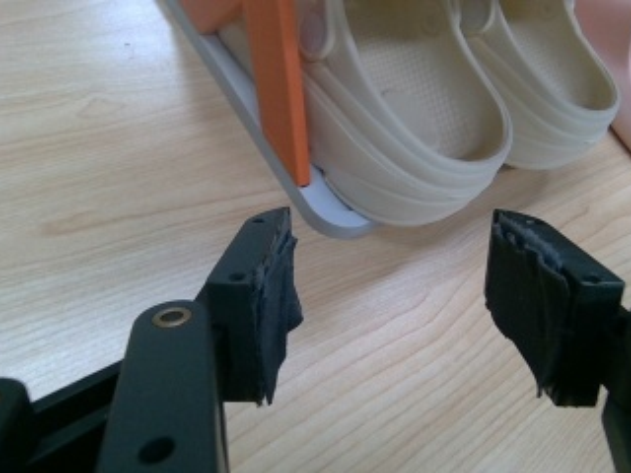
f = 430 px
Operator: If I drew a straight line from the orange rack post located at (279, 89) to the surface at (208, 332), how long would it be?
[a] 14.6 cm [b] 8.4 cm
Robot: [a]
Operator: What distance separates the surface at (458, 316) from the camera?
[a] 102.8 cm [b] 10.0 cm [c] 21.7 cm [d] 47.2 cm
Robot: [c]
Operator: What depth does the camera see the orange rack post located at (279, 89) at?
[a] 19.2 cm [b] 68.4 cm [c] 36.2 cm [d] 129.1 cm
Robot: [a]
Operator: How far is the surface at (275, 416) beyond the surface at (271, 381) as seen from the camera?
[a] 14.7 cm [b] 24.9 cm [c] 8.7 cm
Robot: [c]
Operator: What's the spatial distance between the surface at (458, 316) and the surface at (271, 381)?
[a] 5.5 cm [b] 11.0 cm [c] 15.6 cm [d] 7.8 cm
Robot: [c]
